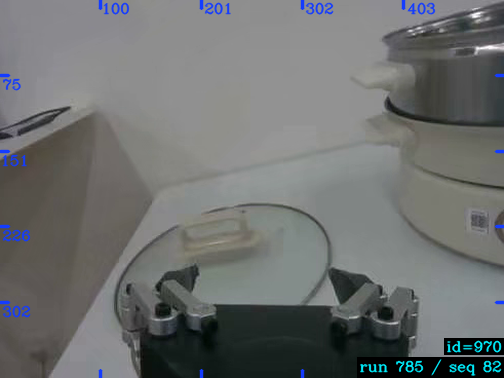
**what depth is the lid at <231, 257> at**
That's 0.446 m.

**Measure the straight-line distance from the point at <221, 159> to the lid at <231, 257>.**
It comes to 0.323 m.

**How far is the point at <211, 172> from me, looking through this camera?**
It's roughly 0.740 m from the lens.

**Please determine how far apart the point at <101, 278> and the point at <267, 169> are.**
About 0.539 m apart.

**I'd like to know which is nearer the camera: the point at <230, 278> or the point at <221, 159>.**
It looks like the point at <230, 278> is nearer.

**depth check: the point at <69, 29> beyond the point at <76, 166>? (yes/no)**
no

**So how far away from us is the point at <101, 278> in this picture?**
0.878 m or so.

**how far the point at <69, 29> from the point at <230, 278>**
~0.562 m

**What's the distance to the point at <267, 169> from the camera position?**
0.692 m, roughly.

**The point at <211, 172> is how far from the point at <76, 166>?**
My estimate is 0.305 m.

